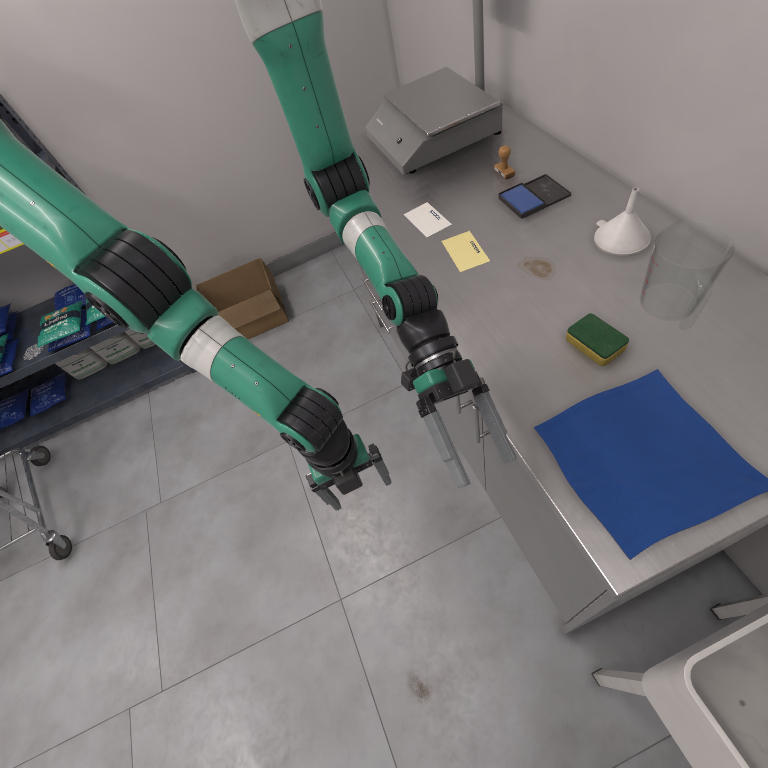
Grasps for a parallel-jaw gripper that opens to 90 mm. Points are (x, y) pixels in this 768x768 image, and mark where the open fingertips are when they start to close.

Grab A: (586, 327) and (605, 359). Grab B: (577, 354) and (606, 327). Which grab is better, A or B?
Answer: B

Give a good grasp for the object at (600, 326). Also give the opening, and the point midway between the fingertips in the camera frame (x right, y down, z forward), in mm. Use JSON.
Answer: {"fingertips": [[588, 362], [630, 344]], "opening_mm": 88, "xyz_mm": [429, -57, 843]}

